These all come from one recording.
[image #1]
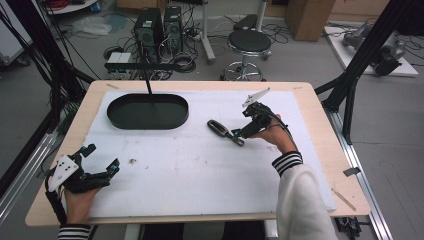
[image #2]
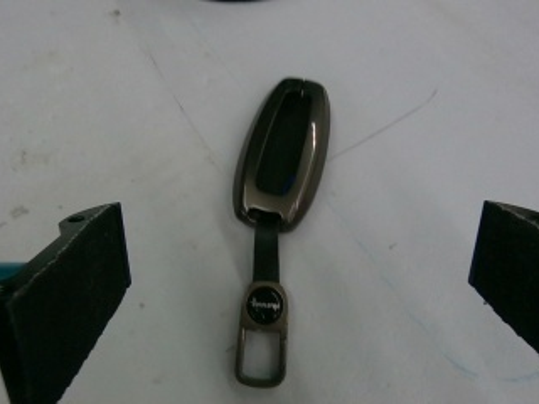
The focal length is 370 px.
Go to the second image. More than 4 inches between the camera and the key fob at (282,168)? yes
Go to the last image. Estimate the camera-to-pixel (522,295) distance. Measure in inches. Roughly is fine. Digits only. 3
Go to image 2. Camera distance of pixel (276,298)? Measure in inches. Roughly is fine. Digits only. 6
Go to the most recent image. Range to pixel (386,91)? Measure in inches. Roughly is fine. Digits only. 8
